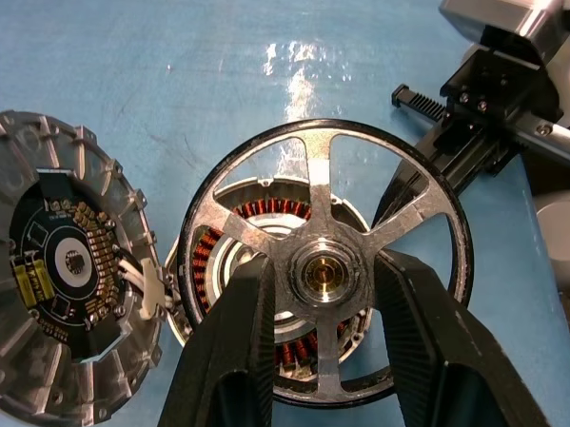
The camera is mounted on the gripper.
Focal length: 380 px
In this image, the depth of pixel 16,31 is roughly 290 mm.
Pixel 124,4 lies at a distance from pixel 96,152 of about 225 mm.
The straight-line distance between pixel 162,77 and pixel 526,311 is 267 mm.
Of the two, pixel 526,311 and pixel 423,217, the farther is pixel 526,311.
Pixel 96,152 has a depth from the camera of 139 mm.
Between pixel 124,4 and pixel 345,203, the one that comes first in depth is pixel 345,203.
